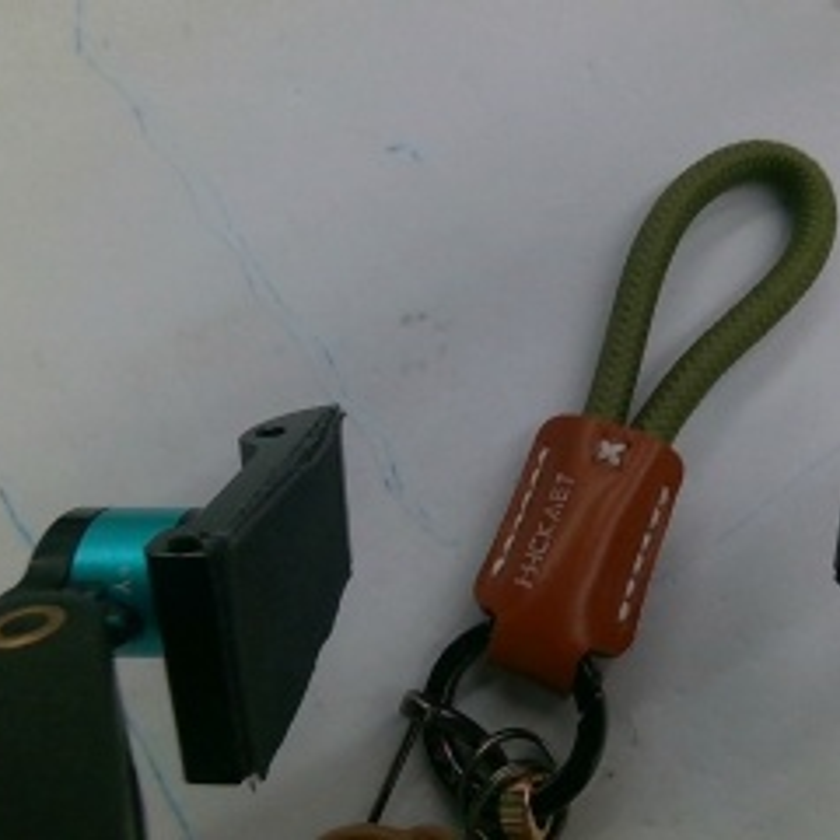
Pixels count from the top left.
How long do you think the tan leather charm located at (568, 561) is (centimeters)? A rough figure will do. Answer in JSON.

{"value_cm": 4}

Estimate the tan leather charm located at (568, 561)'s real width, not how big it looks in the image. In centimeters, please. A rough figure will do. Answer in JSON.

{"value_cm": 2}

